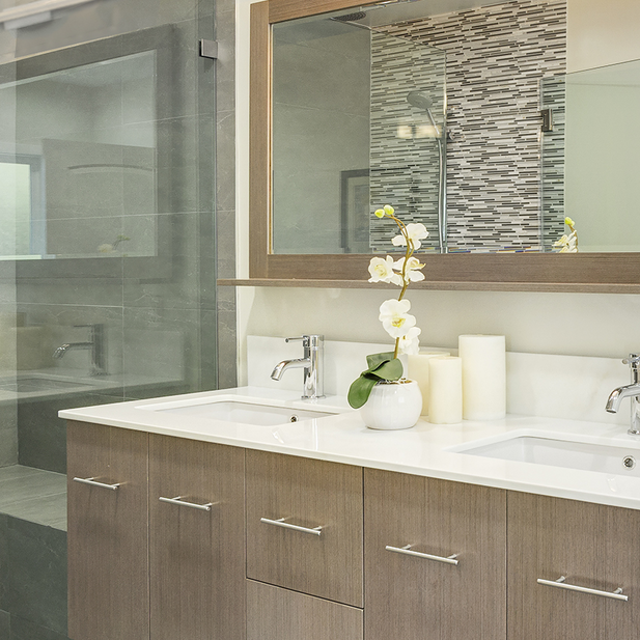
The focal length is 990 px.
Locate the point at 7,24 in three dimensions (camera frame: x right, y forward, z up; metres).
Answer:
(-0.73, 2.25, 0.70)

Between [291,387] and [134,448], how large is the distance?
644mm

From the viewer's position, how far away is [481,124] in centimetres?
229

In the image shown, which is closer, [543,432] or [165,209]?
[543,432]

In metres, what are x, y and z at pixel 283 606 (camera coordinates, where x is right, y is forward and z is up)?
(-0.07, 1.92, -0.55)

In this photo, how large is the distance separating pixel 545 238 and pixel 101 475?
3.68 ft

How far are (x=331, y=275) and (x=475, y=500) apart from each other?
1.02 metres

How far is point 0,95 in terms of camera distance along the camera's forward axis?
2242mm

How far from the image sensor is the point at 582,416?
7.30 feet

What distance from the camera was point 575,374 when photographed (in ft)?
7.32

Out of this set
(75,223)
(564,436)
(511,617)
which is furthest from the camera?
(75,223)

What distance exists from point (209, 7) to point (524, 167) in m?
1.11

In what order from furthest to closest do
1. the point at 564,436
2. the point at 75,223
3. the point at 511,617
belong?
the point at 75,223 → the point at 564,436 → the point at 511,617

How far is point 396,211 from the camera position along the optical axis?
246 cm

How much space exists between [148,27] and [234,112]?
34 cm

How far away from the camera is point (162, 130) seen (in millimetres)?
2677

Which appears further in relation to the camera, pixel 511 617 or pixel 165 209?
pixel 165 209

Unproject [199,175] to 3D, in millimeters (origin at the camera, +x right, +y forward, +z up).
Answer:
(-342, 2779, 408)

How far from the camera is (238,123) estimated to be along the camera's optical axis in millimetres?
2782

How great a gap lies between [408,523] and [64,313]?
1125 millimetres

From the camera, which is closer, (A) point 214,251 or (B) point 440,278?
(B) point 440,278

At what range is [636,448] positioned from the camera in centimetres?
197

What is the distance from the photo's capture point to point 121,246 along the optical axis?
2.58 metres
